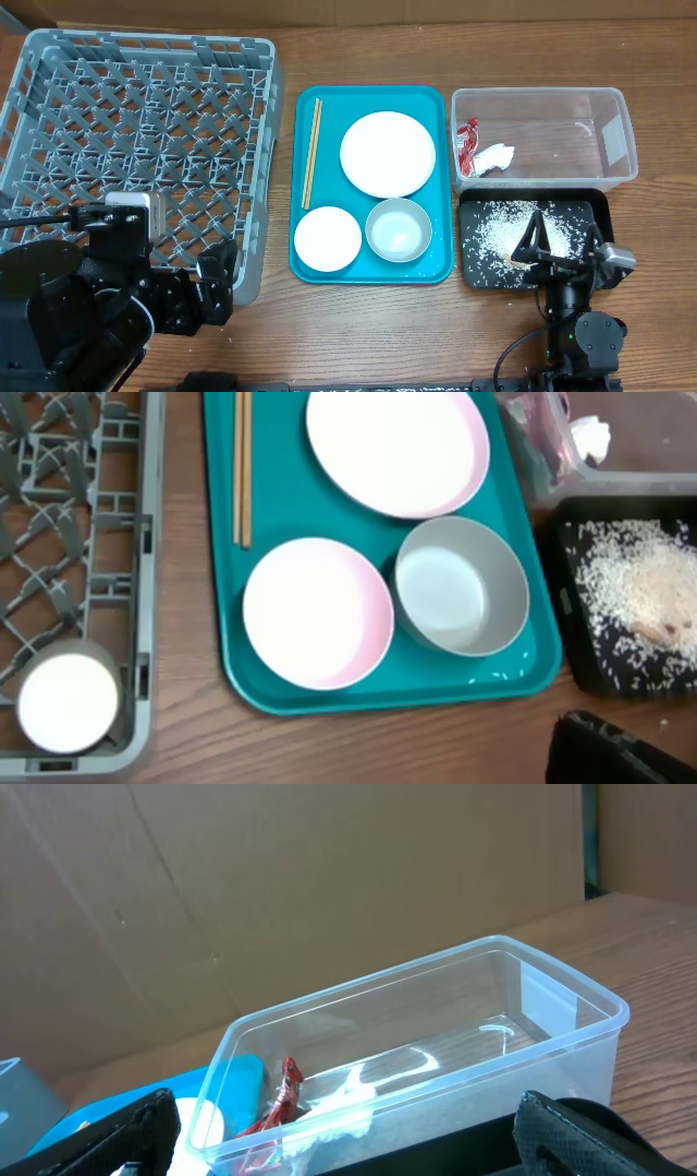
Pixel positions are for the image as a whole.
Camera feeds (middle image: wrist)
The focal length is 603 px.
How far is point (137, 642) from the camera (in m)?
0.379
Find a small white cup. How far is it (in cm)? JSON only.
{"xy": [71, 701], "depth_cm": 34.7}
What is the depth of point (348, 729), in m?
0.485
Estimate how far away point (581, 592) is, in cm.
57.5
